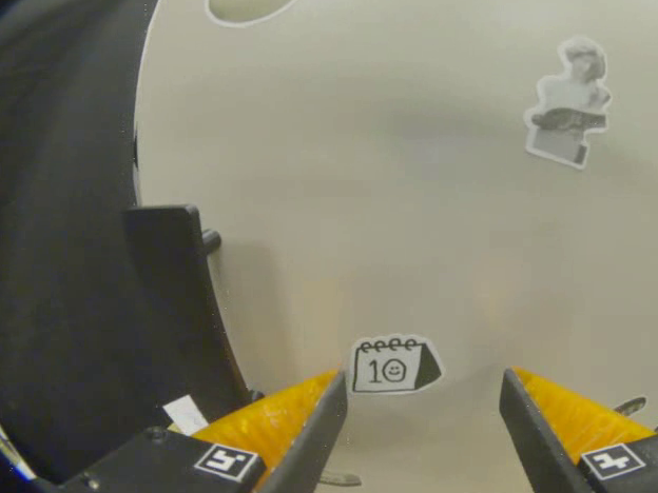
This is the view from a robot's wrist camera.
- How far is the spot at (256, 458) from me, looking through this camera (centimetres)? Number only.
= 7.6
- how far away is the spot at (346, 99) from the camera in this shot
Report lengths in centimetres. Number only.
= 16.3
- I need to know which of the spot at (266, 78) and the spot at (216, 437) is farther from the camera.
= spot at (266, 78)
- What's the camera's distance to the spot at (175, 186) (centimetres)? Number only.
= 20.2
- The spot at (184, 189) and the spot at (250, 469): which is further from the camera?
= spot at (184, 189)
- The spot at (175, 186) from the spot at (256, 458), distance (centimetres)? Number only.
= 18.4
